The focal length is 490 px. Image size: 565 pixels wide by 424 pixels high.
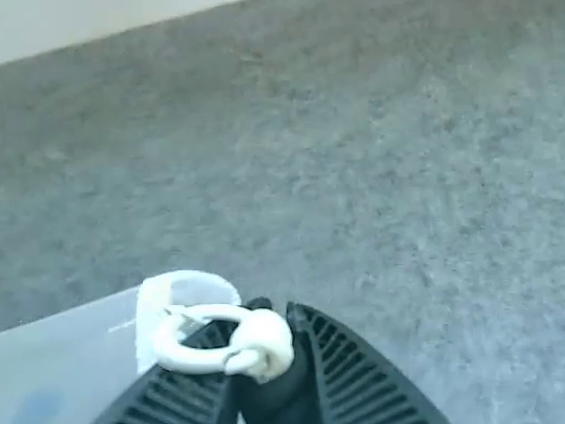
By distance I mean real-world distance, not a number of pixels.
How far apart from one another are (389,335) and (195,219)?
11.2 cm

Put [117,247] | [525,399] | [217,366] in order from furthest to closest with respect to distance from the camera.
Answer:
[117,247] → [525,399] → [217,366]

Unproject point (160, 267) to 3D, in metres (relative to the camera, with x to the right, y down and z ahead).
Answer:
(-0.059, 0.027, 0.241)

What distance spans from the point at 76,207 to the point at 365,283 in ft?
0.52

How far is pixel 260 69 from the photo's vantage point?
296 millimetres

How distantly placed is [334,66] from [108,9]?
0.15 meters

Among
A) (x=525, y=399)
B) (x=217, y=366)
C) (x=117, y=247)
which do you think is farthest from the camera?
(x=117, y=247)

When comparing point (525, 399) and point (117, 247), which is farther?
point (117, 247)

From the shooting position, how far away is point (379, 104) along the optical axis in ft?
0.88

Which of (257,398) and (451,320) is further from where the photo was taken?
(451,320)

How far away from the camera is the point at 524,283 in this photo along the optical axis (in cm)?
20.2

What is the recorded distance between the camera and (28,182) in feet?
0.93

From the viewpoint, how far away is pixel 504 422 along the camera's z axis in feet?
0.59

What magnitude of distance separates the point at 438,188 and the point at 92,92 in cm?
21.8

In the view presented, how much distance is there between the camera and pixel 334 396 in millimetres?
93

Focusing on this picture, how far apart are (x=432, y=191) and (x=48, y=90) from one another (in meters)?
0.25

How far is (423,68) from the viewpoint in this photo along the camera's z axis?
0.27 meters

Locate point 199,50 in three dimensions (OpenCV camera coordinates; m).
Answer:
(-0.052, -0.102, 0.315)

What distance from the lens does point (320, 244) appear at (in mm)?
234

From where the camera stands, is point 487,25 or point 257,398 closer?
point 257,398

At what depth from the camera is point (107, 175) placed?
27.5 cm

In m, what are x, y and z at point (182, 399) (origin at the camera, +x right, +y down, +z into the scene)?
(-0.019, 0.035, 0.092)

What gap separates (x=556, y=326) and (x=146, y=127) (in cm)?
23.3
